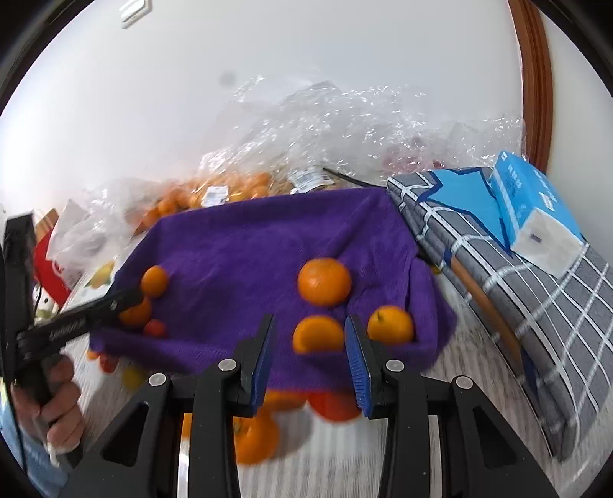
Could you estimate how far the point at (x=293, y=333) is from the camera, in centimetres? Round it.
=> 18 cm
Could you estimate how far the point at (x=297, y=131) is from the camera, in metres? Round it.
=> 0.35 m
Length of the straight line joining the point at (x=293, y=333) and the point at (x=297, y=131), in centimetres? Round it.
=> 32 cm
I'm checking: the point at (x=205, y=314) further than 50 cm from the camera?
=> no
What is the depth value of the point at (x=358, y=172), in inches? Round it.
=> 12 in
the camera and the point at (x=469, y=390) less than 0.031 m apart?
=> no
